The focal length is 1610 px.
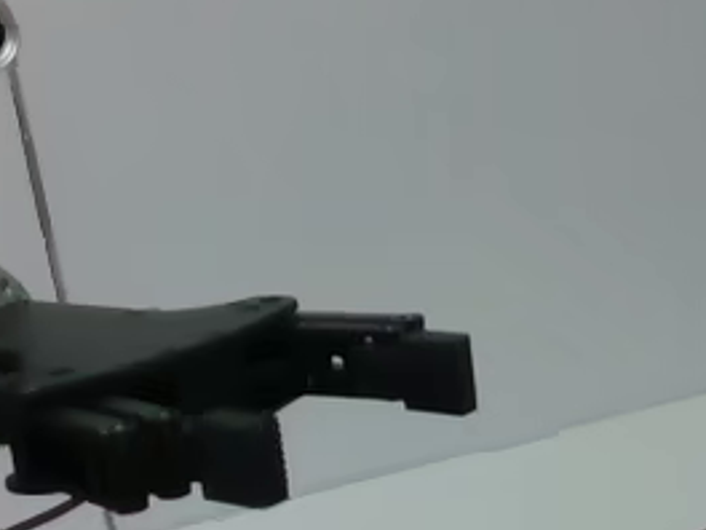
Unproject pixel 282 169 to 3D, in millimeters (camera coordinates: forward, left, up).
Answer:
(847, 36, 49)

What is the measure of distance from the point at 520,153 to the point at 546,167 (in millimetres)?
18

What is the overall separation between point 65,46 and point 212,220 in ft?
0.363

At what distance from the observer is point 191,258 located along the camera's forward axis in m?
0.835

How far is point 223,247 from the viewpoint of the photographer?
0.840 m

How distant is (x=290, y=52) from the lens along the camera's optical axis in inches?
33.16

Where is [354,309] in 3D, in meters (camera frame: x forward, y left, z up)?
(0.867, -0.001, -0.024)

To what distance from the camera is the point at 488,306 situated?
89.2 cm

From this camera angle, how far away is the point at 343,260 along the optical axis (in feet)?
2.828

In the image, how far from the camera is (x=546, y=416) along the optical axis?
0.910m

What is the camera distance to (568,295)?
90.7 centimetres

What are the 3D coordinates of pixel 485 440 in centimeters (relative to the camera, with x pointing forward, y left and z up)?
(90.1, -7.4, -9.8)

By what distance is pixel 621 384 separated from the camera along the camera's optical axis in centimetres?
92.4

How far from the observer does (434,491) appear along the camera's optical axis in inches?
33.08

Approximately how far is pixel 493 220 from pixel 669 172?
11.3cm

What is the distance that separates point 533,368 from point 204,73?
245 mm
